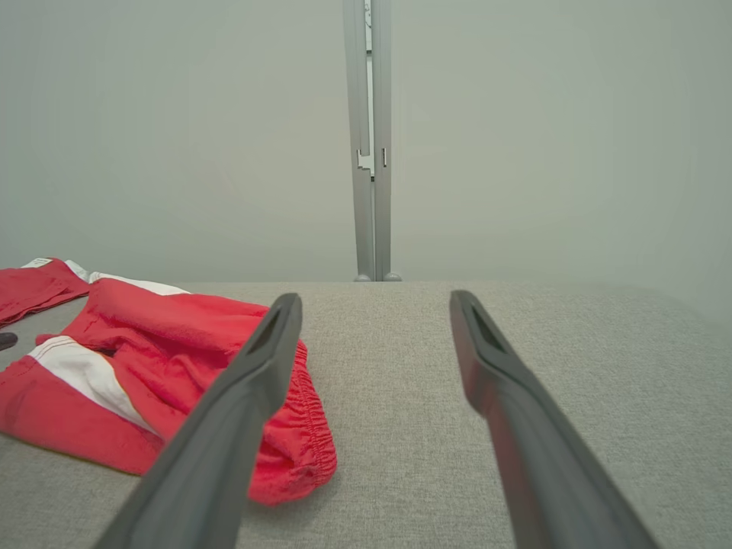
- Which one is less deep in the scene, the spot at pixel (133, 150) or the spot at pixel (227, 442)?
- The spot at pixel (227, 442)
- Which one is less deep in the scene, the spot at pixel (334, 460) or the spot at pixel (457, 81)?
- The spot at pixel (334, 460)
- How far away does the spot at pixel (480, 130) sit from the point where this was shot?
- 694 mm
